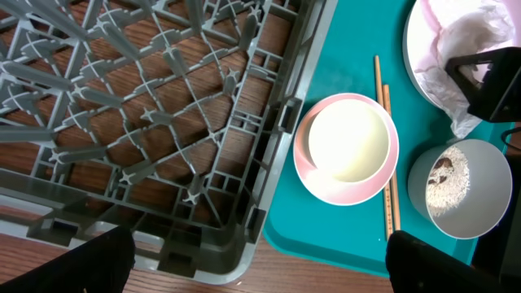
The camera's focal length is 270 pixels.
**Question:** Should the end effector go left or right so it's aligned with the pink saucer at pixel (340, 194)? Use a full sentence.
**Answer:** Relative to my fingers, the pink saucer is on my right.

**Question:** In gripper-forward terms, how far away is the pink saucer from the tips? Give it in centimeters. No need to be exact. Use a full sentence.
**Answer:** The forward offset of the pink saucer from the gripper's fingertips along the gripper's pointing direction is 16 centimeters.

